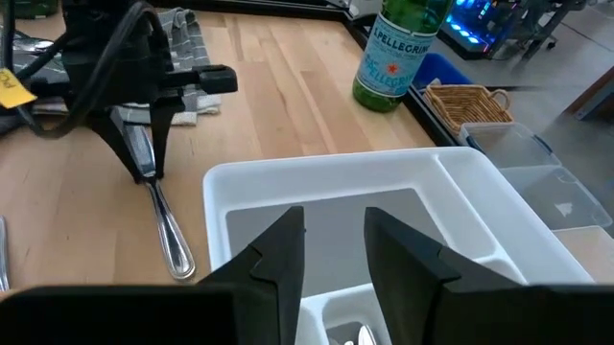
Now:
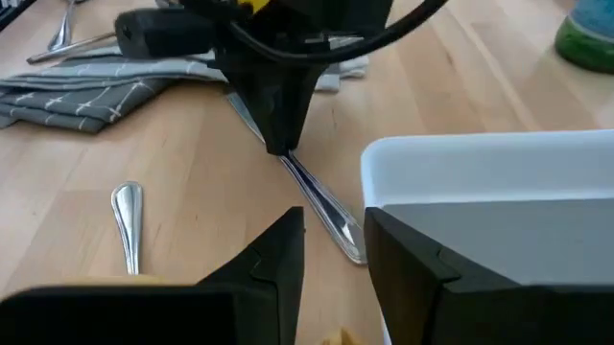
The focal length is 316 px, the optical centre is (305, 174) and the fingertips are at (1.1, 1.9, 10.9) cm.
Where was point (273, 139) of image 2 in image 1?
[137, 166]
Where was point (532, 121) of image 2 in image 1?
[334, 146]
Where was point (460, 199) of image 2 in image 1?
[281, 203]
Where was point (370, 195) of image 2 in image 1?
[211, 207]
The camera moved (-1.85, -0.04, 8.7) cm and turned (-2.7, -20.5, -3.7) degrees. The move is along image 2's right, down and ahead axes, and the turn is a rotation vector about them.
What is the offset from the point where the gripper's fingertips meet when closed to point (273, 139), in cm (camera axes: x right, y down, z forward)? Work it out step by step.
Match in image 1: (137, 166)
Lens distortion: small
With the camera's turn undone = (137, 166) rotated by (2.7, 20.5, 3.7) degrees = (264, 146)
Parallax in x = 264 − 273 = -9 px, too small to triangulate
Estimated depth ≈ 23.0 cm
Right of the camera = (x − centre x) × depth / focal length = (273 − 305) × 23.0 / 316 = -2.3 cm
Down from the camera = (y − centre y) × depth / focal length = (139 − 174) × 23.0 / 316 = -2.5 cm
Offset = (right, down, depth) − fingertips = (-2.3, -2.5, 23.0) − (1.1, 1.9, 10.9) = (-3.4, -4.4, 12.1) cm
Between the fingers? no
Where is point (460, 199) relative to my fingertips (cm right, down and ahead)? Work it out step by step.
Match in image 1: (281, 203)
Lens distortion: small
With the camera's turn undone = (281, 203) rotated by (2.7, 20.5, 3.7) degrees = (395, 191)
Parallax in x = 395 − 460 = -65 px
Pixels from centre = 395 − 305 = 90 px
Depth = (focal length × move right − pixels from centre × move ahead) / parallax = (316 × (-1.85) − 90 × 8.7) / (-65) = (-584.6 − 783) / (-65) = -1367.6 / (-65) = 21.0 cm
Right of the camera = (x − centre x) × depth / focal length = (460 − 305) × 21.0 / 316 = 10.3 cm
Down from the camera = (y − centre y) × depth / focal length = (199 − 174) × 21.0 / 316 = 1.7 cm
Offset = (right, down, depth) − fingertips = (10.3, 1.7, 21.0) − (1.1, 1.9, 10.9) = (9.2, -0.2, 10.1) cm
Between the fingers? no
